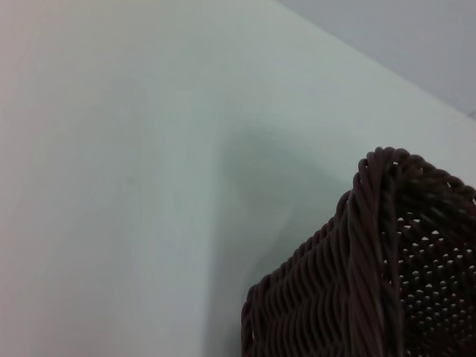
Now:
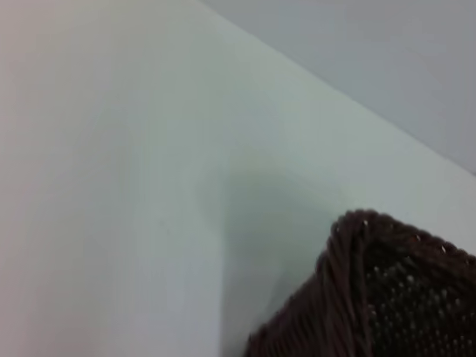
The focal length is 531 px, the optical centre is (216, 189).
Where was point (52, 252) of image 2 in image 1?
[15, 206]
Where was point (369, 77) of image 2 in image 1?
[354, 18]
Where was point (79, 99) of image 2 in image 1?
[42, 51]
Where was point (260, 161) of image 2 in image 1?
[238, 109]
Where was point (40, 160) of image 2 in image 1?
[1, 114]
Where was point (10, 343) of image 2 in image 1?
out of view
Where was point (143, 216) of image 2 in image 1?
[111, 167]
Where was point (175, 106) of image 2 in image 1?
[146, 56]
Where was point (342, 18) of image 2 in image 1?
out of view
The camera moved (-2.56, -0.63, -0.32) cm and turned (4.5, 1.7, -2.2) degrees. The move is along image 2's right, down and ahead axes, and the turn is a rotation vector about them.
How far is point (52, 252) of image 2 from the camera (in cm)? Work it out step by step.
In image 1: (15, 206)
Lens distortion: small
Corrected for the turn = (15, 206) rotated by (-4.5, -1.7, 2.2) degrees = (-6, 240)
Disparity in x = -6 - 52 = -58 px
Pixels from centre = -6 - 216 = -222 px
Depth = (focal length * move right - pixels from centre * move ahead) / disparity = (531 * (-2.56) - (-222) * (-0.32)) / (-58) = (-1359.36 - 71.04) / (-58) = -1430.4 / (-58) = 24.7 cm
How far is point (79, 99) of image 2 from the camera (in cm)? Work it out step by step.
In image 1: (42, 51)
Lens distortion: small
Corrected for the turn = (42, 51) rotated by (-4.5, -1.7, 2.2) degrees = (32, 87)
Disparity in x = 32 - 79 = -47 px
Pixels from centre = 32 - 216 = -184 px
Depth = (focal length * move right - pixels from centre * move ahead) / disparity = (531 * (-2.56) - (-184) * (-0.32)) / (-47) = (-1359.36 - 58.88) / (-47) = -1418.24 / (-47) = 30.2 cm
